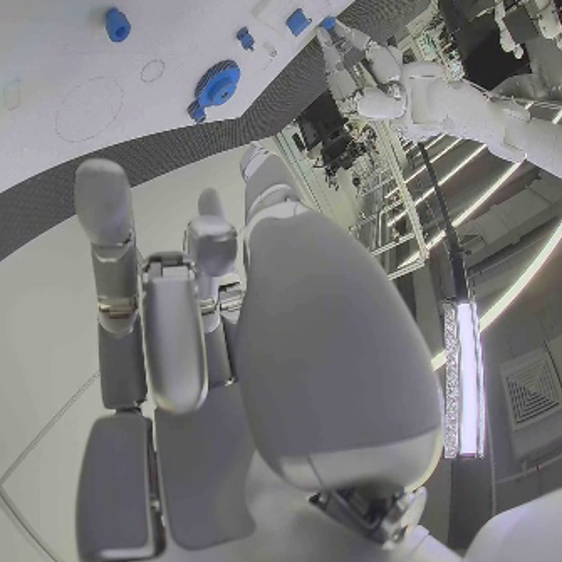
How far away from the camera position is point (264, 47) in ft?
0.763

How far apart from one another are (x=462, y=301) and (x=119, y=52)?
870mm

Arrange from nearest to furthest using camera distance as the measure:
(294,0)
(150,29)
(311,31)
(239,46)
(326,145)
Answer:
1. (150,29)
2. (294,0)
3. (239,46)
4. (311,31)
5. (326,145)

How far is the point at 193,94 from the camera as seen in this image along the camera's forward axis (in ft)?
0.757

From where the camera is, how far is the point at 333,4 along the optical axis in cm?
20.2

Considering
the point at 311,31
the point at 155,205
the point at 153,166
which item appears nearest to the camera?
the point at 311,31

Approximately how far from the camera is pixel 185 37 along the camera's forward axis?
0.463 ft

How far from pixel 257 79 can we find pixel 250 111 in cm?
12.8

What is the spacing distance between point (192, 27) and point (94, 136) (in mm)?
131

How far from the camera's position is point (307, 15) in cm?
20.4

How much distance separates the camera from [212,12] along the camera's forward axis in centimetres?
13.3

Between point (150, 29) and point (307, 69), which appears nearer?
point (150, 29)

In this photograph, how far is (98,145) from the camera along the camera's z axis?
0.175m

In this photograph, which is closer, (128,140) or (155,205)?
(128,140)

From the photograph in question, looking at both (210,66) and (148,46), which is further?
(210,66)

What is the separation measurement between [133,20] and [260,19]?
0.139 metres

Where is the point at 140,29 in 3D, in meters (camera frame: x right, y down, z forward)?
(-0.103, -0.144, 0.102)

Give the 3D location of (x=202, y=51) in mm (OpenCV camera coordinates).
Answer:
(-79, -184, 171)

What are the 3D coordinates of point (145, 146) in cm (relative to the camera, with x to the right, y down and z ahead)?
(-19.5, -15.0, 26.4)

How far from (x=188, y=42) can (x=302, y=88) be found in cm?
42.9

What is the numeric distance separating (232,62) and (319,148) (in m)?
1.951

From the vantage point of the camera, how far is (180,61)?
0.164 m

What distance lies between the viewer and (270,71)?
30.7 cm
